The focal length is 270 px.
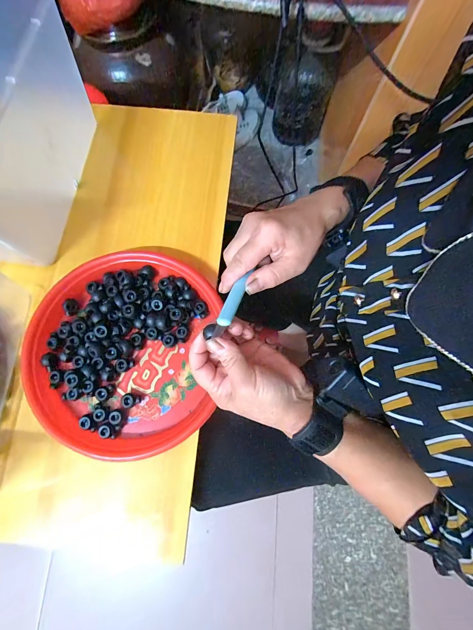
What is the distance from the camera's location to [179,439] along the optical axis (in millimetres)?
293

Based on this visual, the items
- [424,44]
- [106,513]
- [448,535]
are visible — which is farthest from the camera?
[424,44]

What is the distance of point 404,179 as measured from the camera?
20.9cm

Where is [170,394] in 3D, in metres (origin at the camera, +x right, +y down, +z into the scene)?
(-0.080, 0.098, 0.325)

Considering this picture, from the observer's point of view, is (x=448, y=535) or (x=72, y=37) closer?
(x=448, y=535)

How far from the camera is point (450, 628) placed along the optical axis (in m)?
0.67

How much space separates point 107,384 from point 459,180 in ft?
1.23

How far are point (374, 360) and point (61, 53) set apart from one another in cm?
50.5

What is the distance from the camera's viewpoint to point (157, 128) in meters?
0.41

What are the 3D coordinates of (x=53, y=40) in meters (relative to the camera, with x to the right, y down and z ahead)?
(-0.218, -0.324, 0.329)

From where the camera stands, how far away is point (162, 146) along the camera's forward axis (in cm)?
41.3

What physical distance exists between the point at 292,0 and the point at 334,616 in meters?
1.28

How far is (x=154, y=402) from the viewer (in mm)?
323

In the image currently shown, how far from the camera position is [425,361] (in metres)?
0.18

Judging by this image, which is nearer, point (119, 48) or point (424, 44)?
point (424, 44)

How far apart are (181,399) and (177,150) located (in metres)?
0.36

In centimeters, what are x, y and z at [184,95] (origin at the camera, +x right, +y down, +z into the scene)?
(-17.5, -73.3, 93.2)

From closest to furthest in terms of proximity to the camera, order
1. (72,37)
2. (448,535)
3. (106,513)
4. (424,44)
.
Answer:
(448,535) → (106,513) → (424,44) → (72,37)

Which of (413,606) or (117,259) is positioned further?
(413,606)

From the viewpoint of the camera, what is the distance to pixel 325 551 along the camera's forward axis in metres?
0.70

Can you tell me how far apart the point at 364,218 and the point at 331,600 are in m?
0.95

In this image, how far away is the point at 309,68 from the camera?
74.2cm

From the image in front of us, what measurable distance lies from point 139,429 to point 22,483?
15.2 centimetres
